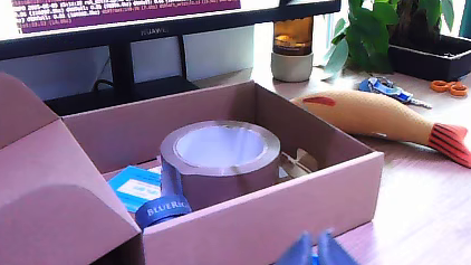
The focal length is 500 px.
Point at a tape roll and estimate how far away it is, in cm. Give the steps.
Position in the image: (220, 158)
Edge pixels: (162, 166), (279, 163)
Span in pixels = √((279 − 162)² + (166 − 163)²) = 117 px
Actual span ≈ 10.0 cm
Distance from the camera = focal length × actual span ÷ span in pixels = 500 × 10.0 ÷ 117 = 42.7 cm
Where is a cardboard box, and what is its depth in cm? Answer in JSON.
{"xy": [268, 218], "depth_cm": 35.8}
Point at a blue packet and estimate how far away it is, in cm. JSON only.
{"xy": [137, 187], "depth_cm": 47.2}
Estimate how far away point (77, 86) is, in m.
0.661
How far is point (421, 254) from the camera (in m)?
0.406
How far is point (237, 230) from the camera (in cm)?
34.5
